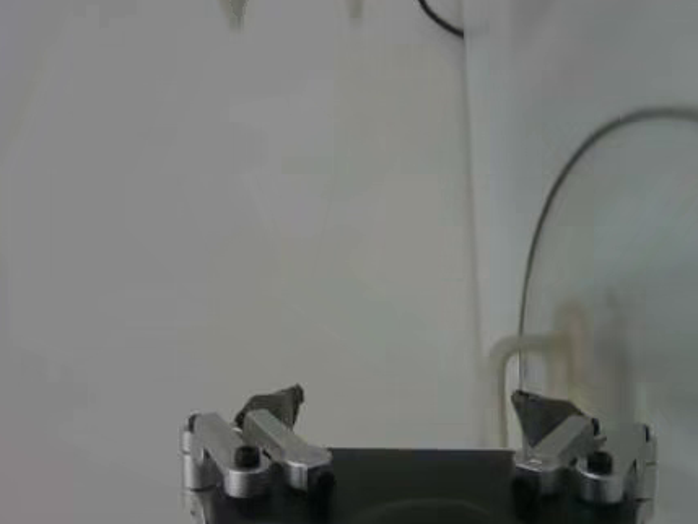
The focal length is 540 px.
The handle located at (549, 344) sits 34.2 centimeters from the camera.
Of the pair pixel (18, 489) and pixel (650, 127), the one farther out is pixel (18, 489).
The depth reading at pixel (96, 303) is 53.5 centimeters.
